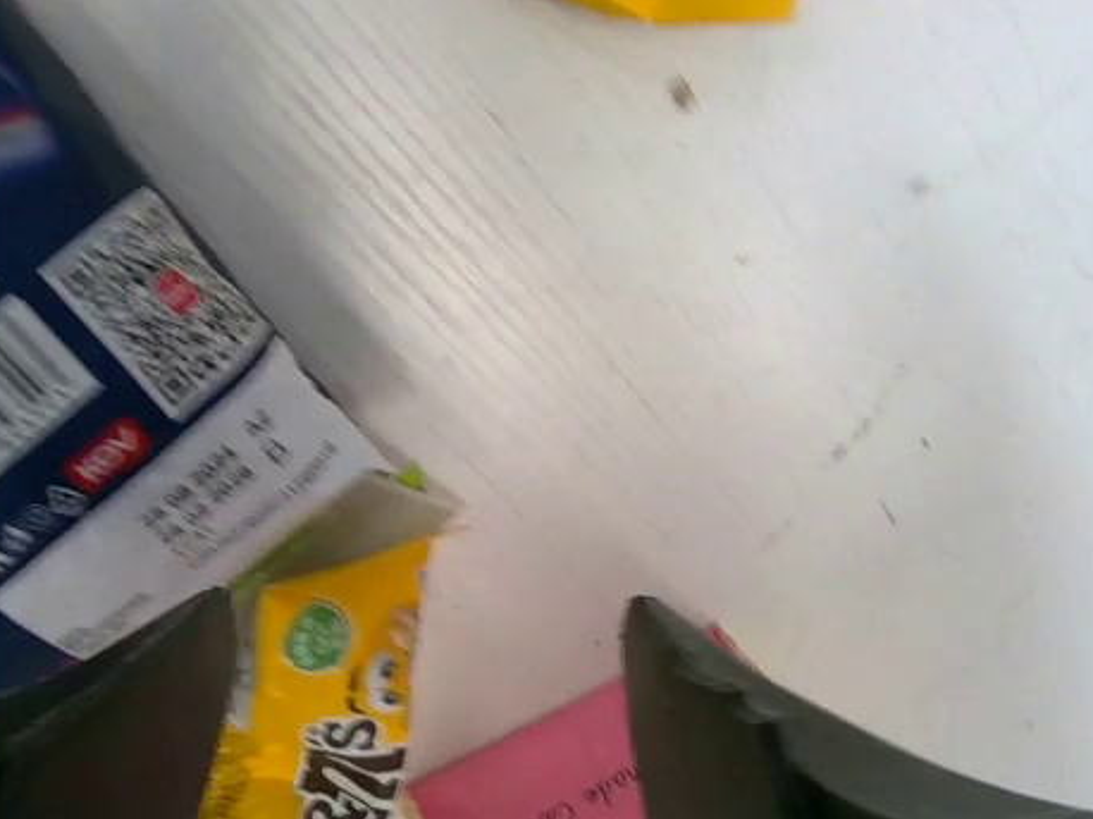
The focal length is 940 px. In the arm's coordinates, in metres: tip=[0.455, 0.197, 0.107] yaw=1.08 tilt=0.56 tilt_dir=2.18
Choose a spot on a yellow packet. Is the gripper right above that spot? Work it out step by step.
Yellow packet: at (304, 793)
Spot straight below the gripper: (370, 501)
Error right in the image ≈ -0.016 m
Error up in the image ≈ -0.086 m
Image right, in the arm's axes = (cos(yaw), sin(yaw)) = (cos(1.08), sin(1.08)) = (0.471, 0.882)
Image up, in the arm's axes = (-sin(yaw), cos(yaw)) = (-0.882, 0.471)
Move = error right × image right + error up × image up = -0.016 × (0.471, 0.882) + (-0.086) × (-0.882, 0.471) = (0.068, -0.055) m
New position = tip + move = (0.455, 0.197) + (0.068, -0.055) = (0.523, 0.142) m
Length of the move = √(0.068² + (-0.055)²) = 0.087 m
Lined up (within 0.02 m)? 0.087 ≥ 0.02, so no
